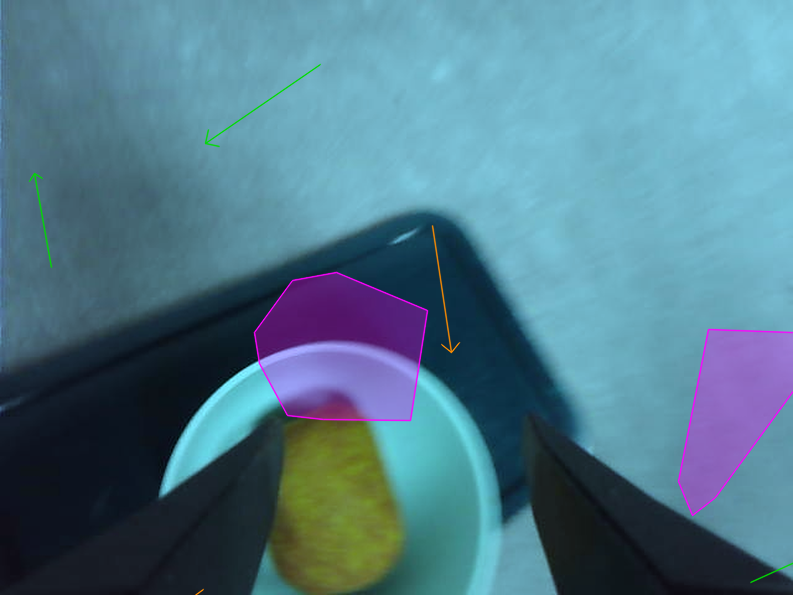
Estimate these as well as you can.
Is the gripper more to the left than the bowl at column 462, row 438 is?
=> yes
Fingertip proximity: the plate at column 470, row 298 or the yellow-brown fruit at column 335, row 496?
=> The yellow-brown fruit is nearest.
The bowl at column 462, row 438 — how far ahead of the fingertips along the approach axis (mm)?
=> About 92 millimeters.
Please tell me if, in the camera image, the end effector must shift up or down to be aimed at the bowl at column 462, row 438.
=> Down from the camera's view.
